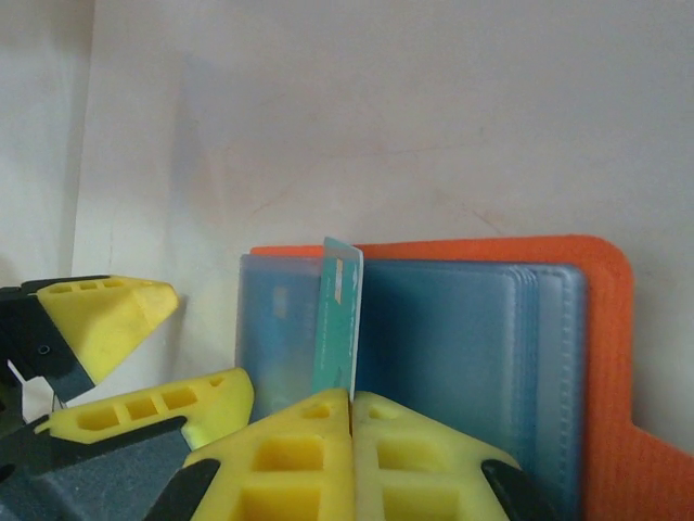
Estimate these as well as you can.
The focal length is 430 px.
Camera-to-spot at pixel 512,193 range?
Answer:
10 cm
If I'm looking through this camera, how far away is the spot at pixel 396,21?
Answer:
13 cm
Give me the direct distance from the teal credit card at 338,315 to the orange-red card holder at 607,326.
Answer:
6 cm
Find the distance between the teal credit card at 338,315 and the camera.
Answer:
11 cm
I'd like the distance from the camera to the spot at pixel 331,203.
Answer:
15 cm
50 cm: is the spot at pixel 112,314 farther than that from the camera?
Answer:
Nope
